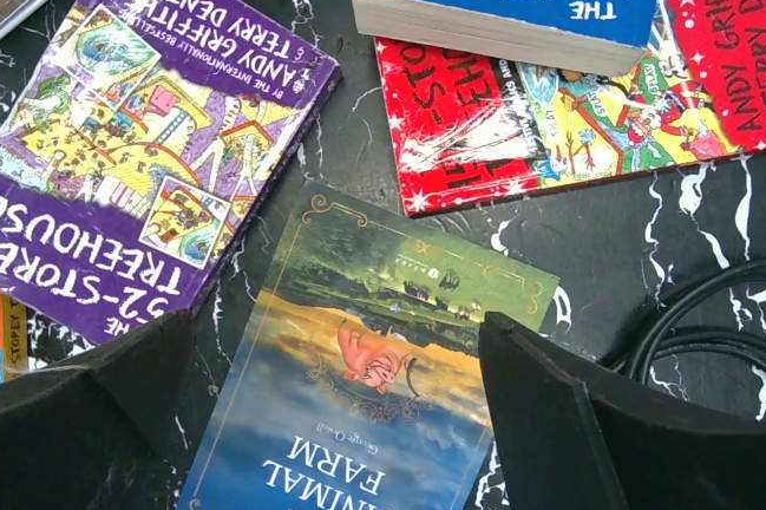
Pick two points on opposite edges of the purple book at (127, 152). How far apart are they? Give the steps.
Physical span ~ 13.0 cm
Edge pixels: (26, 88), (243, 226)
Apparent span = sqrt((243 - 26)**2 + (226 - 88)**2) = 257 px
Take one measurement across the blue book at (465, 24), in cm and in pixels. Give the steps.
Physical span ~ 13.1 cm
Edge pixels: (357, 24), (650, 24)
Apparent span = 650 - 357 = 293 px
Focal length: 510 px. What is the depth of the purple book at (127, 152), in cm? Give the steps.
Depth = focal length * physical span / apparent span = 510 * 13.0 / 257 = 25.8 cm
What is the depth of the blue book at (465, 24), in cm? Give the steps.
Depth = focal length * physical span / apparent span = 510 * 13.1 / 293 = 22.8 cm
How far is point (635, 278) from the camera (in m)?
0.272
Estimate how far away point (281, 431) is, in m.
0.280
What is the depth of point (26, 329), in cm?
30.6
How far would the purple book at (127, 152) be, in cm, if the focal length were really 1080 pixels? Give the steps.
Depth = focal length * physical span / apparent span = 1080 * 13.0 / 257 = 54.6 cm
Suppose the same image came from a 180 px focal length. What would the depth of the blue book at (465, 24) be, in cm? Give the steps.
Depth = focal length * physical span / apparent span = 180 * 13.1 / 293 = 8.0 cm
